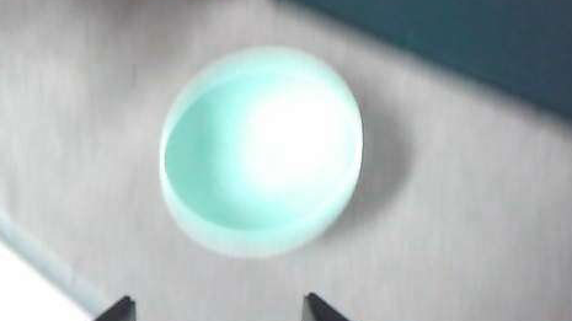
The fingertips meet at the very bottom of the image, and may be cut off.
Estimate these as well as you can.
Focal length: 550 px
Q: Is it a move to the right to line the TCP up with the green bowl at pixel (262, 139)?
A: yep
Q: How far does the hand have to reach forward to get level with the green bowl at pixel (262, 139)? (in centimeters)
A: 25.9cm
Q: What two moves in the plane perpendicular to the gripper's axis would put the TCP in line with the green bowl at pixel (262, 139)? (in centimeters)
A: right by 3.1cm, down by 3.9cm
